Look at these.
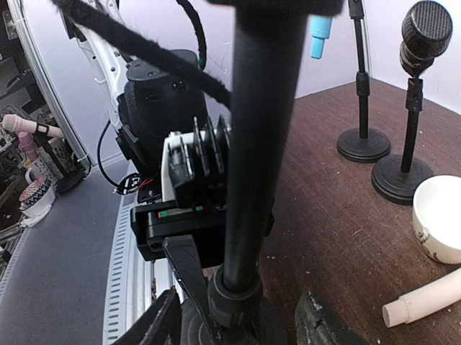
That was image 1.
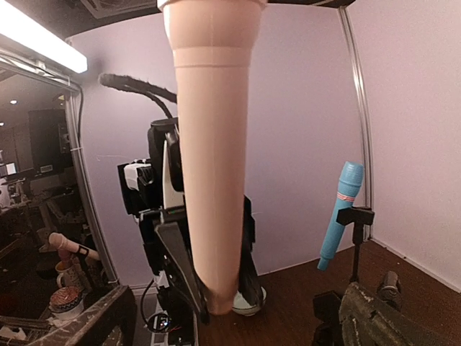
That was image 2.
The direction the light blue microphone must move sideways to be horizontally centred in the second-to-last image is left.
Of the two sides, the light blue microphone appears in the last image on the right.
